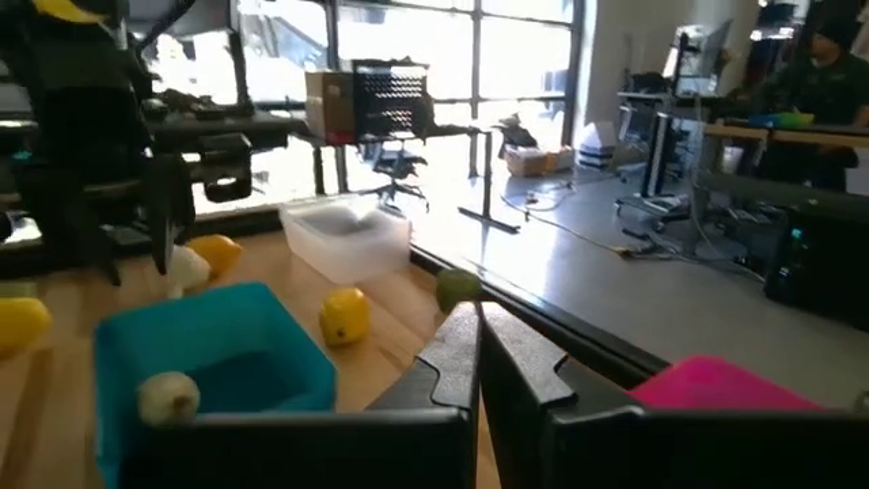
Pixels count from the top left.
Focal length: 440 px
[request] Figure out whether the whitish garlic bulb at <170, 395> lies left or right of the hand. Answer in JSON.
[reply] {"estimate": "left"}
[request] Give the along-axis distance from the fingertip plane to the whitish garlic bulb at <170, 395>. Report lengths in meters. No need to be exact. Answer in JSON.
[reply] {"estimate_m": 0.15}
